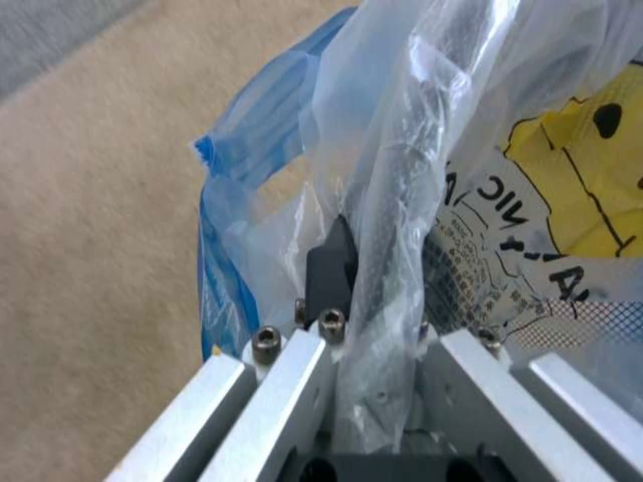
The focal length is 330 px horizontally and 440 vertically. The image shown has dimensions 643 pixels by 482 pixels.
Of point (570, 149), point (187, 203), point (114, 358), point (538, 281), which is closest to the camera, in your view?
point (570, 149)

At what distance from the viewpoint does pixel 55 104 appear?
46.9cm

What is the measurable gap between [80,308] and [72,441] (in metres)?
0.11

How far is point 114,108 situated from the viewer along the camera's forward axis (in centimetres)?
49.5

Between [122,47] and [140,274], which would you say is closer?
[140,274]

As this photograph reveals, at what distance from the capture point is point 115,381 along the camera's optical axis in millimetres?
388

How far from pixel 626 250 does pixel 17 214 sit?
1.982 ft

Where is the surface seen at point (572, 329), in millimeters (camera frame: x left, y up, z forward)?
(-160, -41, 209)

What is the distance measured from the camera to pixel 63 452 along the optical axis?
1.164ft

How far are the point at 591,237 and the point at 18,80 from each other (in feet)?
2.23

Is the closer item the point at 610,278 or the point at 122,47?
the point at 610,278

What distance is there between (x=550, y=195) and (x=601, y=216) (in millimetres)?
27

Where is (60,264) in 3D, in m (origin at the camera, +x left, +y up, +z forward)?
(0.331, -0.018, 0.408)

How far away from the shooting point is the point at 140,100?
512 mm

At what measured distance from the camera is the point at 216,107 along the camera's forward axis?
1.799 feet

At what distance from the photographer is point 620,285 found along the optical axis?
18.9 centimetres

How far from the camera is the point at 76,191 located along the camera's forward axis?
440 mm

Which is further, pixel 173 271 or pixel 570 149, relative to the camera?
pixel 173 271

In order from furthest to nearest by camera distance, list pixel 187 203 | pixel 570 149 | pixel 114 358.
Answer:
1. pixel 187 203
2. pixel 114 358
3. pixel 570 149

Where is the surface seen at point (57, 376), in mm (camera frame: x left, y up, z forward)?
(306, -114, 373)

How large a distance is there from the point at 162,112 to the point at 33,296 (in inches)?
10.17

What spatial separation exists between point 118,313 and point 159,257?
0.07m

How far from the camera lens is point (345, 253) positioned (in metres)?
0.13
